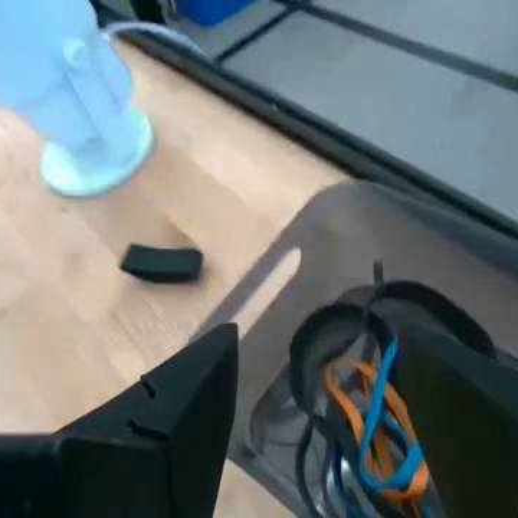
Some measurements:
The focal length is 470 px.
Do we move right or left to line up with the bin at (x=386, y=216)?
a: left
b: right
b: right

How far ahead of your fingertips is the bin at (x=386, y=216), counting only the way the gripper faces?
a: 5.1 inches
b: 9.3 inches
a: 5.1 inches

